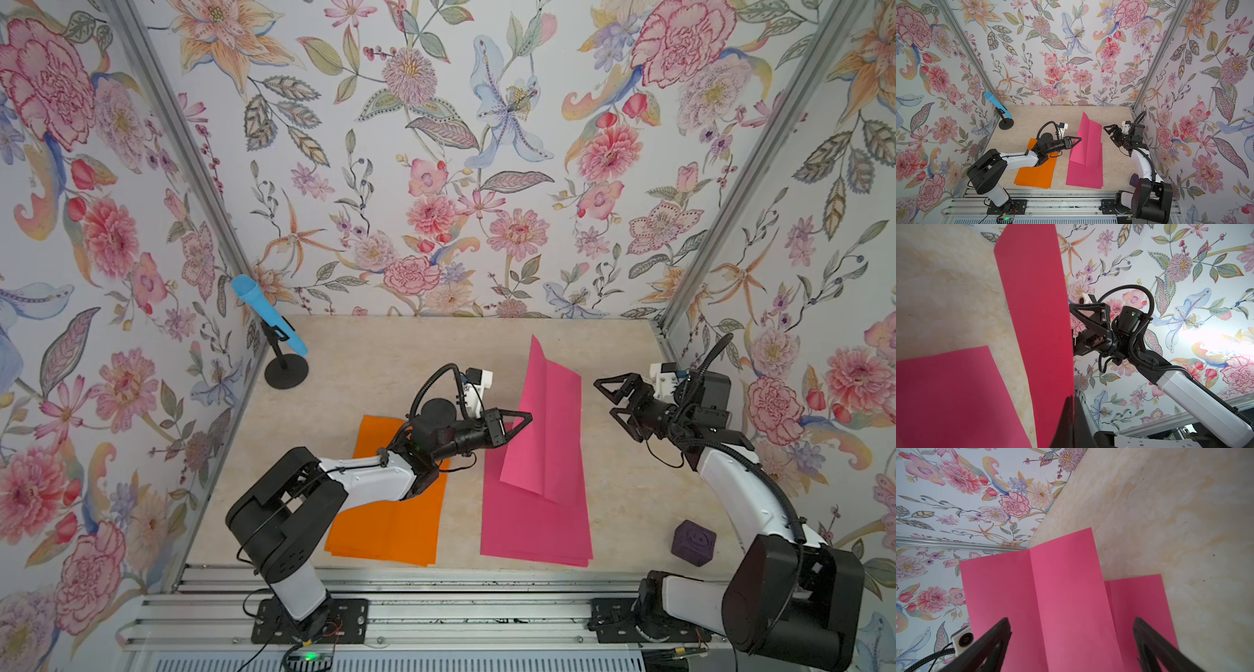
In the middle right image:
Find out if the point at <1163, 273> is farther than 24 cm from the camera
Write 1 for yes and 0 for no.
1

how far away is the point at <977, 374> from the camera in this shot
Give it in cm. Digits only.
25.2

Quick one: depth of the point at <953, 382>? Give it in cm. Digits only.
21.2

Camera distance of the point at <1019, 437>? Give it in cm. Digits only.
27.4

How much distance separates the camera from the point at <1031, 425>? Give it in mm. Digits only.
317

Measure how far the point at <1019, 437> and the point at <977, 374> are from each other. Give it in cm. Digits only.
15.9

